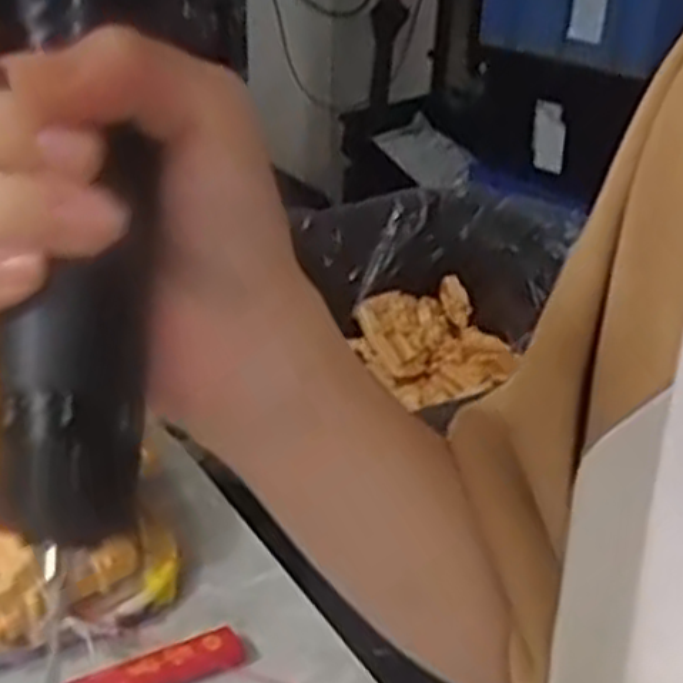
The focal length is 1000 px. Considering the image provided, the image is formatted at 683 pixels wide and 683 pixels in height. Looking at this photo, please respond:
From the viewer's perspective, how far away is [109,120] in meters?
0.209

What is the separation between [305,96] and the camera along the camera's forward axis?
2777mm

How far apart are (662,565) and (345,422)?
0.282 feet

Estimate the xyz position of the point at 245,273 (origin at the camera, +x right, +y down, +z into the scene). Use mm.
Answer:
(-23, -16, 240)

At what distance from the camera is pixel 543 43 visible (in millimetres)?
1800

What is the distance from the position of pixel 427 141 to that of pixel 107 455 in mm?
2467

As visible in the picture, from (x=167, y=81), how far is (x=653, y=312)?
0.466ft

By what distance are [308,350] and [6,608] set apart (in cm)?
22.2

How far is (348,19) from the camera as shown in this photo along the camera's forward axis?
2.809 metres

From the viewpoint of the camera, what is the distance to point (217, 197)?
231 millimetres

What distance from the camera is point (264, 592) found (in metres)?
0.461

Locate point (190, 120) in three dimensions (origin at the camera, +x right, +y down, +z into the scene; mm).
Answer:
(-34, -48, 222)

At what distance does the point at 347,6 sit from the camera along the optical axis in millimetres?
2800

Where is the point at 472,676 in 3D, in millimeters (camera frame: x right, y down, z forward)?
(44, 116, 346)

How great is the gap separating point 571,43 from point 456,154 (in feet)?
2.640

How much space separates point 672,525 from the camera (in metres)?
0.259

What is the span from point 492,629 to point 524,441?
0.072m

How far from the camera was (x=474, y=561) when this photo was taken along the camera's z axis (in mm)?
317
